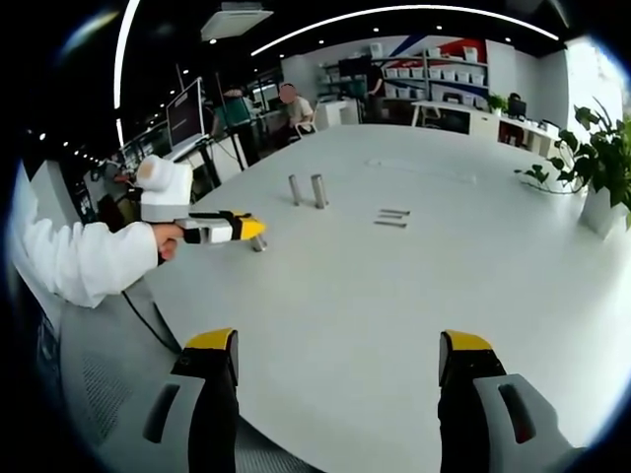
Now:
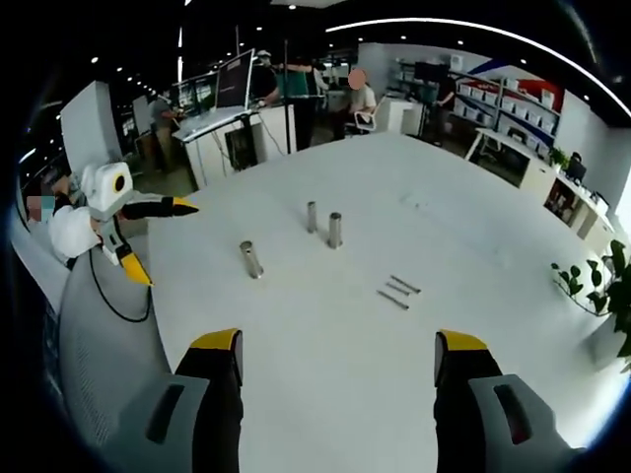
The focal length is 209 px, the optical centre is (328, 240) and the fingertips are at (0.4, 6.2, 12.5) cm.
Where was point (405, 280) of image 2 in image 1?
[393, 209]
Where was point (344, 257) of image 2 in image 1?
[334, 212]
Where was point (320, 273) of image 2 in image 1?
[319, 227]
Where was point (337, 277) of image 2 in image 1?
[335, 225]
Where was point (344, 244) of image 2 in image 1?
[330, 204]
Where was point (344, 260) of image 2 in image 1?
[335, 214]
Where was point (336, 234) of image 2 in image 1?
[321, 193]
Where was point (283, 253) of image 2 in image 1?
[279, 226]
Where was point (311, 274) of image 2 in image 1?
[311, 230]
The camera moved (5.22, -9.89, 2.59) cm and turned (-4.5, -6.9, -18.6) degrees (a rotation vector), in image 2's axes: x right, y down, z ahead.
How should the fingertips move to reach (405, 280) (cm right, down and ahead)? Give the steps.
Match in image 1: (393, 209)
Lens distortion: small
With the camera's turn undone = (393, 209) rotated by (4.5, 6.9, 18.6) degrees = (432, 218)
Parallax in y = 218 - 280 = -62 px
Pixels from centre = 218 - 240 = -22 px
Depth = (focal length × move down - pixels from centre × move ahead) / parallax = (209 × (-9.89) - (-22) × 2.59) / (-62) = (-2067.01 - (-56.98)) / (-62) = -2010.03 / (-62) = 32.4 cm
Right of the camera ≈ 12.6 cm
Down from the camera ≈ 6.6 cm
From the fingertips = (right, down, depth) - fingertips = (12.6, 6.6, 32.4) - (0.4, 6.2, 12.5) = (12.2, 0.4, 19.9) cm
Between the fingers? no
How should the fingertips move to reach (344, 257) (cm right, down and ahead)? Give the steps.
Match in image 1: (334, 212)
Lens distortion: small
With the camera's turn undone = (334, 212) rotated by (4.5, 6.9, 18.6) degrees = (371, 202)
Parallax in y = 202 - 257 = -55 px
Pixels from centre = 202 - 240 = -38 px
Depth = (focal length × move down - pixels from centre × move ahead) / parallax = (209 × (-9.89) - (-38) × 2.59) / (-55) = (-2067.01 - (-98.42)) / (-55) = -1968.59 / (-55) = 35.8 cm
Right of the camera = (x - centre x) × depth / focal length = (344 - 328) × 35.8 / 209 = 2.7 cm
Down from the camera = (y - centre y) × depth / focal length = (257 - 240) × 35.8 / 209 = 2.9 cm
From the fingertips = (right, down, depth) - fingertips = (2.7, 2.9, 35.8) - (0.4, 6.2, 12.5) = (2.3, -3.3, 23.3) cm
Between the fingers? no
